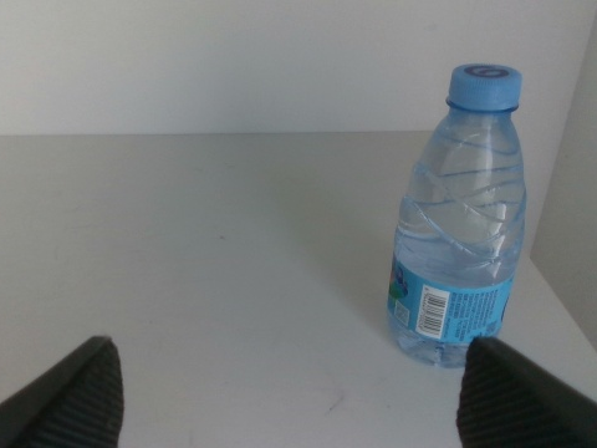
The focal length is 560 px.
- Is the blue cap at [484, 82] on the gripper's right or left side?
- To bring the tool in line with the blue cap at [484, 82], nudge it right.
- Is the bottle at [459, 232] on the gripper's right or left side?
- To bring the tool in line with the bottle at [459, 232], nudge it right.
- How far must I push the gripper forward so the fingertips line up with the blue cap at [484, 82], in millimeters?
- In the gripper's forward direction, the gap from the tips to the blue cap at [484, 82] measures 153 millimeters.
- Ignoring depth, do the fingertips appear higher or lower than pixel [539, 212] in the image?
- In the image, the fingertips appear lower than pixel [539, 212].
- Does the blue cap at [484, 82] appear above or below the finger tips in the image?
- In the image, the blue cap at [484, 82] is above the finger tips.
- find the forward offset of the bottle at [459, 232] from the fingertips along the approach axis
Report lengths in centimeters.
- The bottle at [459, 232] lies ahead of the gripper tips, along the gripper axis, by 15.7 centimeters.
